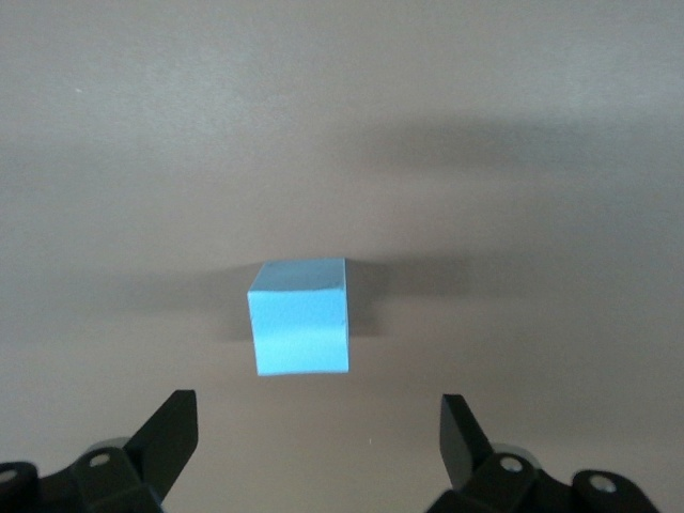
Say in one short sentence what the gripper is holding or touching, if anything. The gripper isn't holding or touching anything.
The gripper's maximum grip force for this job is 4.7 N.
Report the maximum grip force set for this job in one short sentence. The maximum grip force for this job is 4.7 N.
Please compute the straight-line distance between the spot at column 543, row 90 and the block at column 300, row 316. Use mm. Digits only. 215
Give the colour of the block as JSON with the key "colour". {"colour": "blue"}
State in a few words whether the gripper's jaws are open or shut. Open, spread wide apart
